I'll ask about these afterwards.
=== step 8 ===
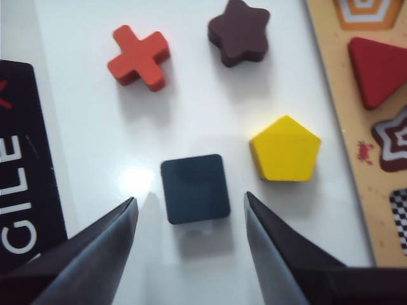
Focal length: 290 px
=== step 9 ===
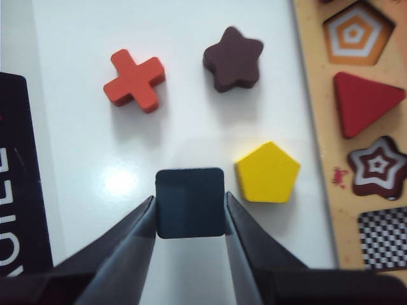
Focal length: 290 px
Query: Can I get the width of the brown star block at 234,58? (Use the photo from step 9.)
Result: 3.0 centimeters
